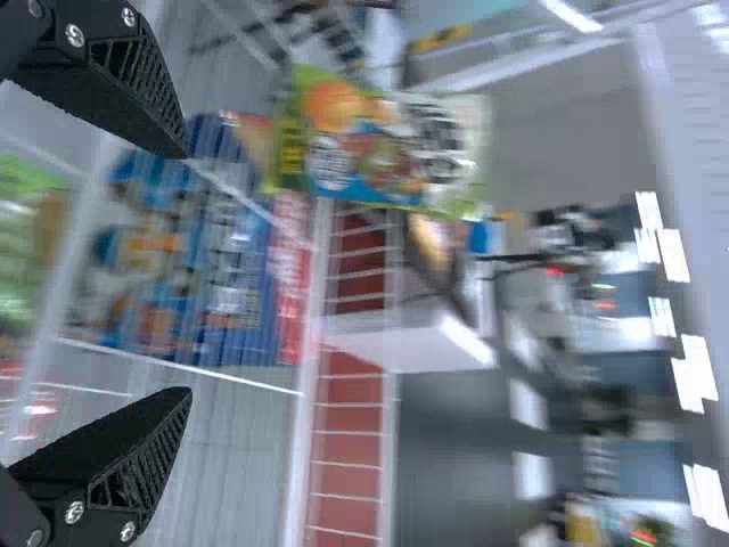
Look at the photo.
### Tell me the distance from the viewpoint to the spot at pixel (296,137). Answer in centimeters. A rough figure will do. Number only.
44

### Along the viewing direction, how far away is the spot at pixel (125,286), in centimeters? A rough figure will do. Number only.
45

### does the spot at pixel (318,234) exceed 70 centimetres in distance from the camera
nope

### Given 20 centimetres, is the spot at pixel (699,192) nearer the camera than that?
nope

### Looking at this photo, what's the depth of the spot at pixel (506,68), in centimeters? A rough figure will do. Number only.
47

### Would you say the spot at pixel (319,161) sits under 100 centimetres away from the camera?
yep

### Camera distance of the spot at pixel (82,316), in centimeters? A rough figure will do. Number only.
45

